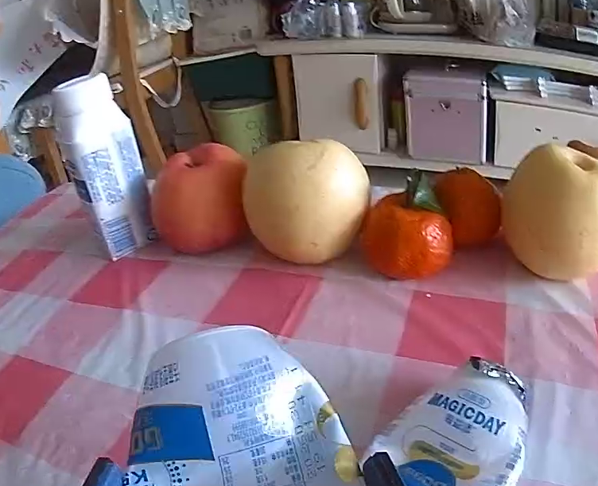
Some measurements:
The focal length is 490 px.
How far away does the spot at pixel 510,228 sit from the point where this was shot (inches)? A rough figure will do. 11 inches.
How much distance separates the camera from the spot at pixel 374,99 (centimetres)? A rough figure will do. 129 centimetres.
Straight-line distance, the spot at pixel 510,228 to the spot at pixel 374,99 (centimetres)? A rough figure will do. 108 centimetres.
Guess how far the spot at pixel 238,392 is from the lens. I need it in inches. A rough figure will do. 4 inches.
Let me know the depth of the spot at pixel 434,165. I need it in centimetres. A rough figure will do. 128 centimetres.
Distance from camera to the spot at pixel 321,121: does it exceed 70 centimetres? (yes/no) Yes.
